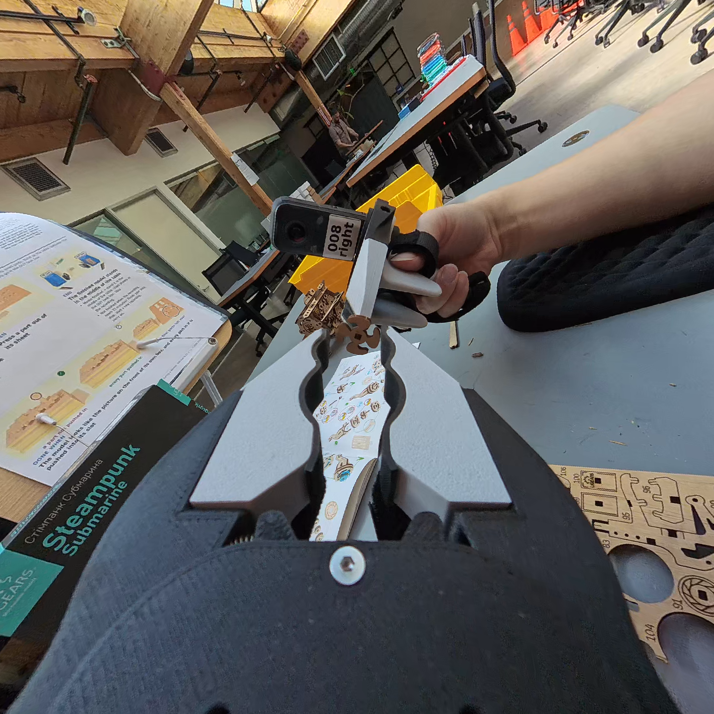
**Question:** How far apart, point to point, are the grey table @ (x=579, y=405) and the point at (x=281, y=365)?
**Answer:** 20.5 centimetres

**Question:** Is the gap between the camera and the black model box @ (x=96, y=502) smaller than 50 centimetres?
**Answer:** Yes

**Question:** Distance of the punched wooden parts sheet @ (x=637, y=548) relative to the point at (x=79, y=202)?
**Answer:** 551.5 centimetres

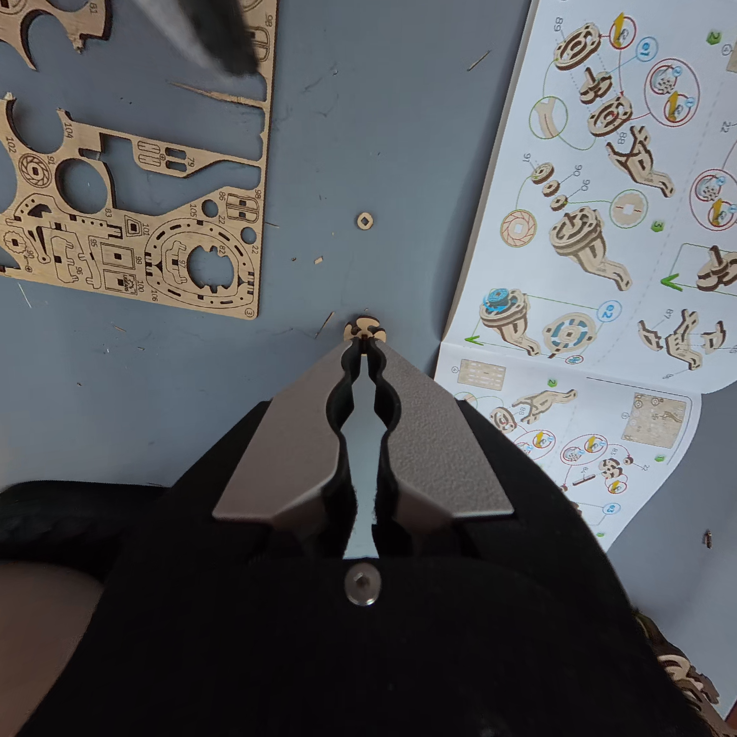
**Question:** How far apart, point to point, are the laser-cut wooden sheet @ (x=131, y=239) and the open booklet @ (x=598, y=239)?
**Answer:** 21.3 centimetres

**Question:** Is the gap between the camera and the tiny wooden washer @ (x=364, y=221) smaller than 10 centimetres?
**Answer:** No

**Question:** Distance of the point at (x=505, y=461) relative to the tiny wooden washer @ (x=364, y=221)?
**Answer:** 12.3 centimetres

